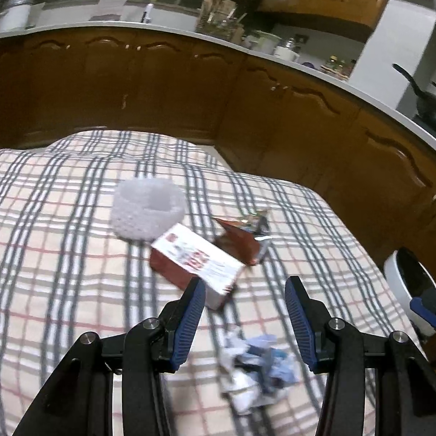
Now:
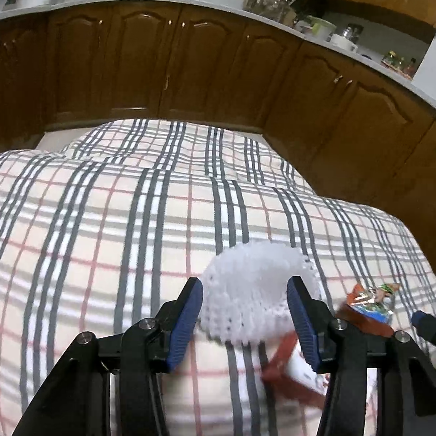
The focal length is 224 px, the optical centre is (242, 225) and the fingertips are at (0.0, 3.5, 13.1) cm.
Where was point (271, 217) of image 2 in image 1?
[173, 179]
